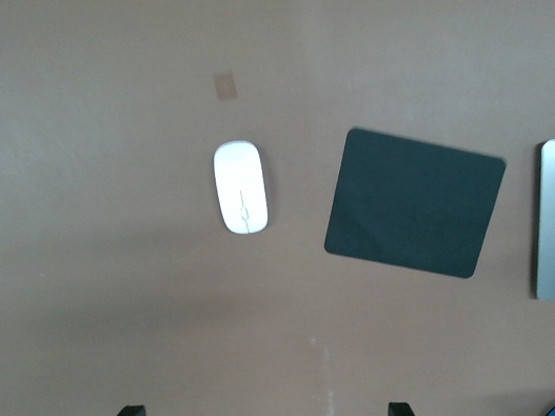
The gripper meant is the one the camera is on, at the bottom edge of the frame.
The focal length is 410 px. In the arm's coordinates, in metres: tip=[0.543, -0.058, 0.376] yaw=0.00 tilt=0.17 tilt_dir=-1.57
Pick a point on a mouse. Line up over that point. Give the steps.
Mouse: pixel (239, 174)
Going straight down, the gripper lands at: (286, 230)
Gap right in the image ~ -0.057 m
Gap up in the image ~ 0.073 m
Image right, in the arm's axes = (cos(yaw), sin(yaw)) = (cos(0.00), sin(0.00)) = (1.000, 0.000)
Image up, in the arm's axes = (-sin(yaw), cos(yaw)) = (0.000, 1.000)
Move = gap right * image right + gap up * image up = -0.057 * (1.000, 0.000) + 0.073 * (0.000, 1.000) = (-0.057, 0.073) m
Goal = tip + move = (0.543, -0.058) + (-0.057, 0.073) = (0.486, 0.015) m
Distance to move = sqrt((-0.057)**2 + 0.073**2) = 0.093 m
Lined up already (within 0.02 m)? 0.093 >= 0.02, so no
